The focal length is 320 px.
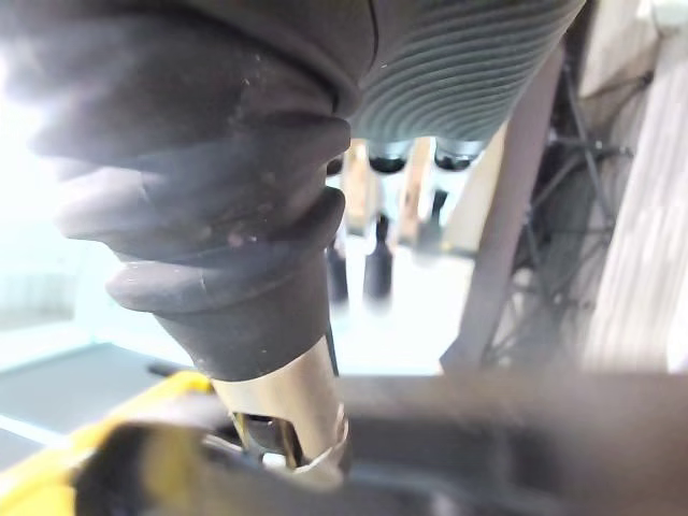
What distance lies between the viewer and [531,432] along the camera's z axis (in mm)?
117

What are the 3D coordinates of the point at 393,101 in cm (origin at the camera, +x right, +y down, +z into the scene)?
(1.6, -4.7, 9.0)

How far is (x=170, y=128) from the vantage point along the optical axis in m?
0.042

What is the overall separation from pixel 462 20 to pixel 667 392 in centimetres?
13.4

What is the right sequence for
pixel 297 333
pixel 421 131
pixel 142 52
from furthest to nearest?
pixel 421 131, pixel 297 333, pixel 142 52

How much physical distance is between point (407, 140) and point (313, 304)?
7.7 centimetres

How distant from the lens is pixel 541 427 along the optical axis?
11.1 centimetres

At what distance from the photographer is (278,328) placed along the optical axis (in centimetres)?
6.2

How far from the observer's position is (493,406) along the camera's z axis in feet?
0.526

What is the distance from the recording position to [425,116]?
0.097 m

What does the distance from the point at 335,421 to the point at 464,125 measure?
96mm

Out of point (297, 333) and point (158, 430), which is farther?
point (158, 430)

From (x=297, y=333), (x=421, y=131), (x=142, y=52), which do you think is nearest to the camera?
(x=142, y=52)

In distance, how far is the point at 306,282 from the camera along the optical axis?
0.208 ft

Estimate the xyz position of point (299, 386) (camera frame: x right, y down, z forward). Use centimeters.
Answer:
(-0.8, 2.6, 7.2)

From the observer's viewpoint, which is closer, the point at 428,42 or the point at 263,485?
the point at 428,42

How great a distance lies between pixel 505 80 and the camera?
8.3cm

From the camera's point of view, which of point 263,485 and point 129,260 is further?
point 263,485

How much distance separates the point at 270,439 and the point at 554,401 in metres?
0.100

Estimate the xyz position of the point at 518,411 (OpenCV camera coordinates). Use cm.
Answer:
(8.8, 6.7, 15.5)

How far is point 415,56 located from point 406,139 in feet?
0.130

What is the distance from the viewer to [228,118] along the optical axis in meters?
0.044

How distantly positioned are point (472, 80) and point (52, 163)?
0.089m
